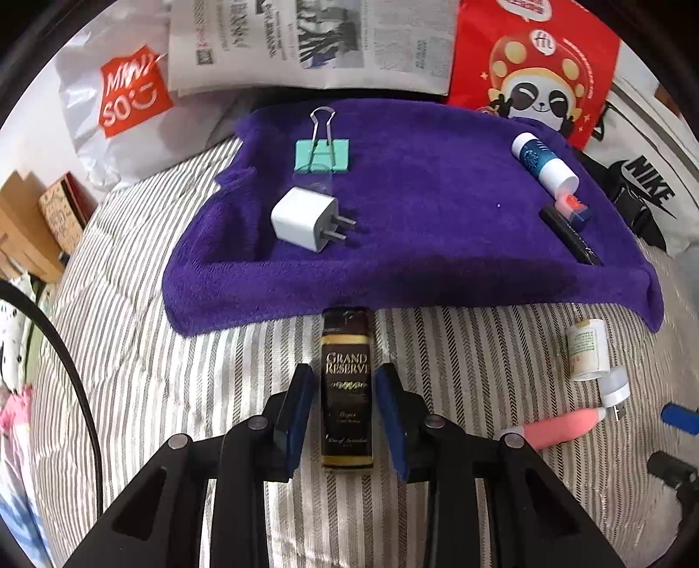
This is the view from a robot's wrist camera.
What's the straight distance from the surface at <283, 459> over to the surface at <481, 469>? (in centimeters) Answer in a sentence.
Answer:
distance from the surface at <283, 459> to the surface at <481, 469> is roughly 6.0 centimeters
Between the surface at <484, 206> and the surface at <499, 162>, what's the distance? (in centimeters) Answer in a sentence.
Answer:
As the crow flies, the surface at <484, 206> to the surface at <499, 162> is 8.9 centimeters.
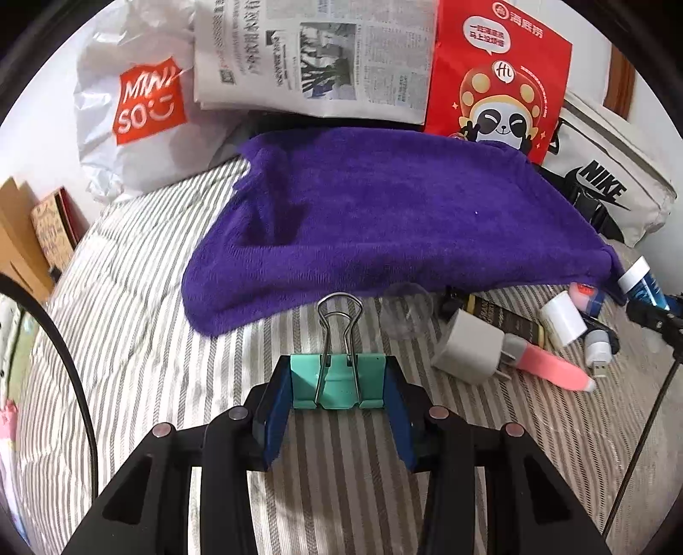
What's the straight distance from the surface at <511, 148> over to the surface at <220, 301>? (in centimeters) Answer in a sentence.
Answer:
distance from the surface at <511, 148> to the surface at <220, 301> is roughly 38.9 centimeters
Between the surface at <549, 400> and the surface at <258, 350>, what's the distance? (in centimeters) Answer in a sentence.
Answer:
As the crow flies, the surface at <549, 400> to the surface at <258, 350> is 17.5 centimeters.
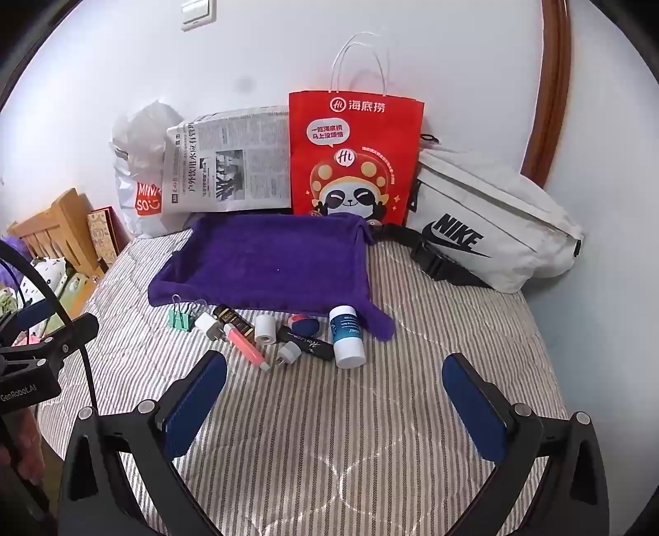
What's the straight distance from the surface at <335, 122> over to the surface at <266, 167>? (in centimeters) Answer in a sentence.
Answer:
distance from the surface at <335, 122> to the surface at <266, 167> is roughly 15.8 centimeters
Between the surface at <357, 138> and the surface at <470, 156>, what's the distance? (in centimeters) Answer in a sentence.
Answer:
As the crow flies, the surface at <357, 138> to the surface at <470, 156> is 20.0 centimeters.
